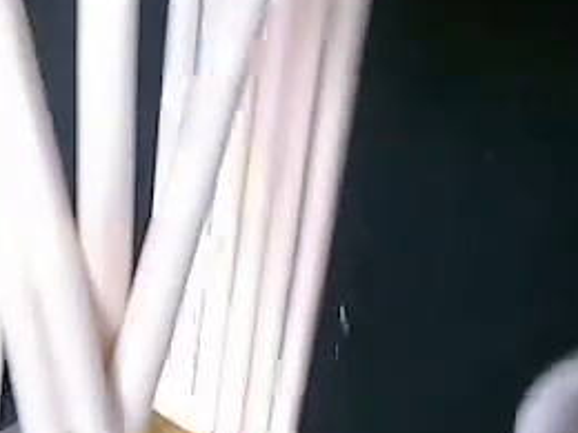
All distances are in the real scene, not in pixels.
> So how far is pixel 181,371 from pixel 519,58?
The vector from pixel 181,371 to pixel 519,58 has a length of 8.9 centimetres.
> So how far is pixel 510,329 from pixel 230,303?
The vector from pixel 510,329 to pixel 230,303 has a length of 5.7 centimetres.
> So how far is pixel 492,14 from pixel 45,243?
The vector from pixel 492,14 to pixel 45,243 has a length of 10.9 centimetres.
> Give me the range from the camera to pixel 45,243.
Measured from the camera, pixel 45,243 is 11.3 centimetres away.
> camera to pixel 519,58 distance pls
The range from the camera to pixel 519,58 is 19.6 centimetres.
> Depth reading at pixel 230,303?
In this image, the depth of pixel 230,303 is roughly 20.3 centimetres.
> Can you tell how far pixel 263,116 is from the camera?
Relative to the camera, pixel 263,116 sits at a depth of 19.2 centimetres.
